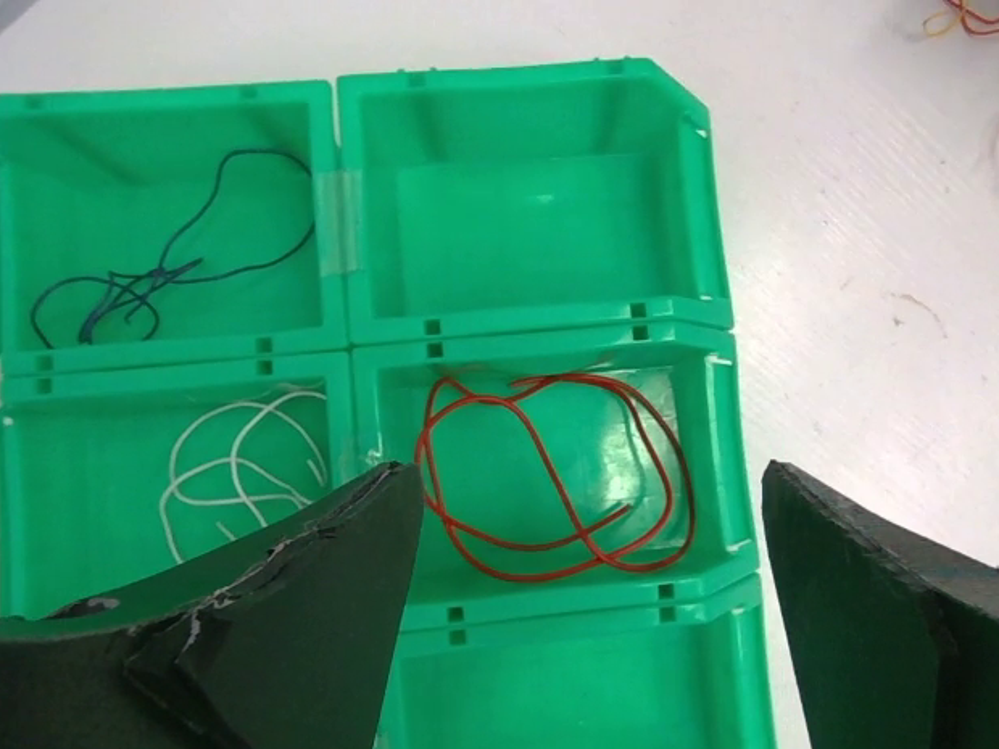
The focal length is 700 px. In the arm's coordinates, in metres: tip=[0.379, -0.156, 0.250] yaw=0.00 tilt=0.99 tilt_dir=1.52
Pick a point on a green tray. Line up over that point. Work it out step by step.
Green tray: pixel (624, 688)
Spot straight below the gripper: (563, 476)
Error right in the image ≈ 0.033 m
Error up in the image ≈ -0.111 m
Image right, in the arm's axes = (cos(yaw), sin(yaw)) = (cos(0.00), sin(0.00)) = (1.000, 0.000)
Image up, in the arm's axes = (-sin(yaw), cos(yaw)) = (0.000, 1.000)
Move = error right · image right + error up · image up = 0.033 · (1.000, 0.000) + (-0.111) · (0.000, 1.000) = (0.033, -0.111) m
New position = tip + move = (0.379, -0.156) + (0.033, -0.111) = (0.412, -0.267) m
Distance to move = √(0.033² + (-0.111)²) = 0.116 m
Already lined up (within 0.02 m)? 0.116 ≥ 0.02, so no
